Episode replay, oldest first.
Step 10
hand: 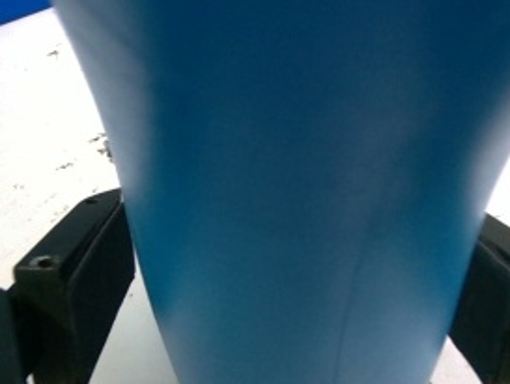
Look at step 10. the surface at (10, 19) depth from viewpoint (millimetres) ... 332
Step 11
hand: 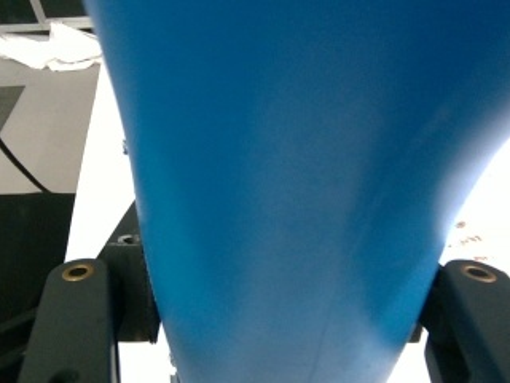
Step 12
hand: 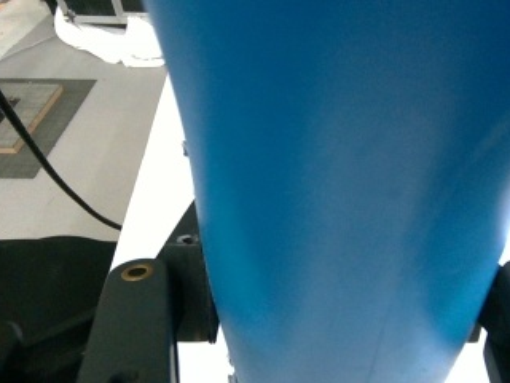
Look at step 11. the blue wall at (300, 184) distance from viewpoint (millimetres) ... 46
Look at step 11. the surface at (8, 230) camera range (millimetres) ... 333
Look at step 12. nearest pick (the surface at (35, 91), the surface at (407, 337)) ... surface at (407, 337)
